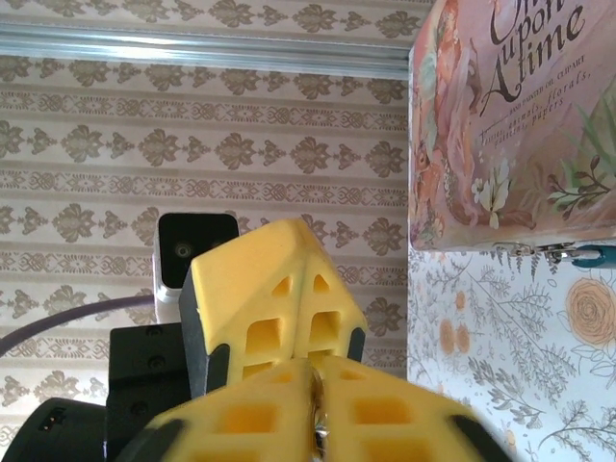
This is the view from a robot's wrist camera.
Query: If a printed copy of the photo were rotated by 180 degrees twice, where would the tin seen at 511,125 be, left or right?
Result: right
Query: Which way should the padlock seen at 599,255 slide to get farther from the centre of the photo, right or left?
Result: right
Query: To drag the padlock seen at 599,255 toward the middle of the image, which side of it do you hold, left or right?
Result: left
